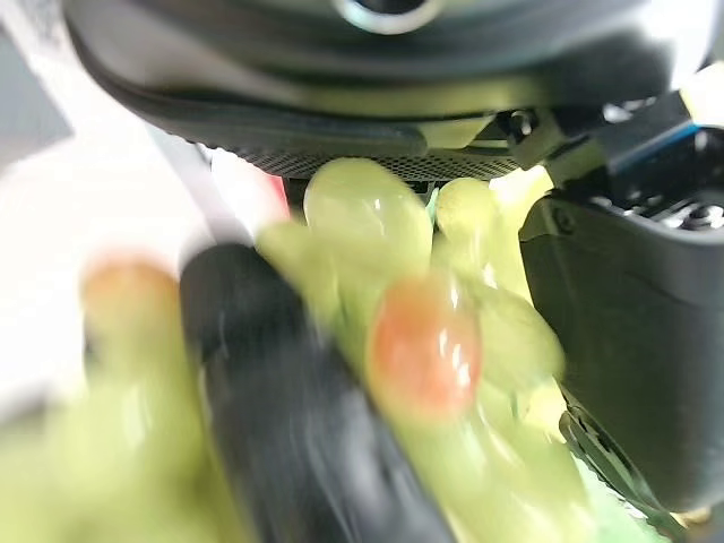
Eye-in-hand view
1. depth from camera for the surface at [234, 336]
I need it in inches. Reply in plain English.
The surface at [234, 336] sits about 2.5 in away.
2. depth from camera for the surface at [553, 267]
I need it in inches. Reply in plain English.
The surface at [553, 267] sits about 2.7 in away.
3. depth from camera for the surface at [402, 191]
I need it in inches. Reply in plain English.
The surface at [402, 191] sits about 3.1 in away.
4. depth from camera for the surface at [293, 381]
I need it in inches. Reply in plain English.
The surface at [293, 381] sits about 2.4 in away.
5. depth from camera for the surface at [625, 386]
I need it in inches. Reply in plain English.
The surface at [625, 386] sits about 2.6 in away.
6. depth from camera for the surface at [423, 467]
I need it in inches. Reply in plain English.
The surface at [423, 467] sits about 2.6 in away.
